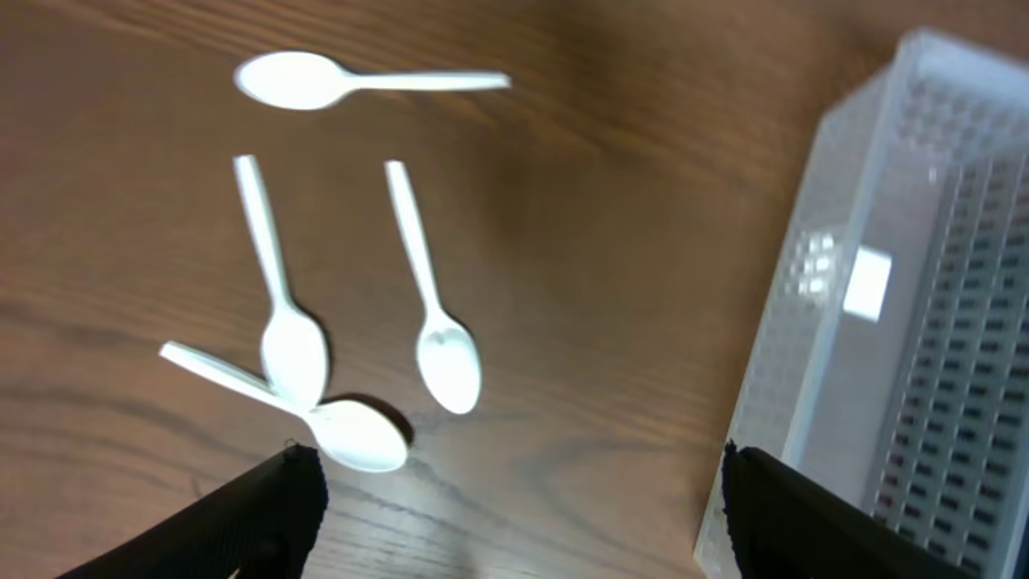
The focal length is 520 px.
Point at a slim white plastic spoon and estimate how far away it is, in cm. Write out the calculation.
Location: (359, 436)
Endpoints: (169, 341), (405, 459)
Span in pixels = √((405 - 169)² + (459 - 341)²) = 264 px
Physical span ≈ 16.7 cm
Distance = focal length × physical span / span in pixels = 520 × 16.7 / 264 = 32.9 cm
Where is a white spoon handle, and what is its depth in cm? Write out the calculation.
Location: (248, 174)
Endpoints: (244, 156), (281, 303)
Span in pixels = √((281 - 244)² + (303 - 156)²) = 152 px
Physical span ≈ 9.9 cm
Distance = focal length × physical span / span in pixels = 520 × 9.9 / 152 = 33.9 cm
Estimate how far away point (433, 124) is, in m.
0.349
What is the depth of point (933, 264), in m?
0.360
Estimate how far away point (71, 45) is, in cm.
33.4
